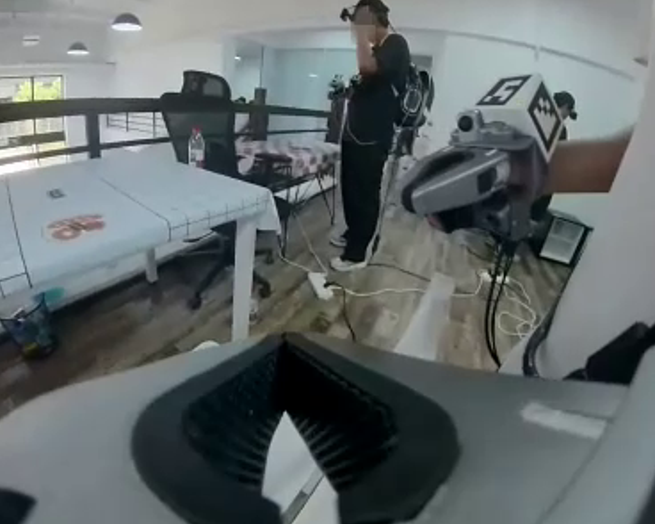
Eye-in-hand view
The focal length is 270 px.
Prompt: Estimate, in the real 3D scene, the distance from the spot at <77, 8> to the spot at <426, 245>. No need to be exact.
Response: Best guess: 7.0m.

Prompt: From this vantage point, how far off is the spot at <210, 95>? No need to be exact.
Response: Estimated at 1.2m.

Prompt: Distance of the spot at <351, 282> from the lens? No need to be exact.
Response: 1.8m.

Prompt: Report the point-to-point distance between the spot at <210, 95> and the spot at <351, 282>. No need to be exact.
Response: Somewhere around 1.5m.

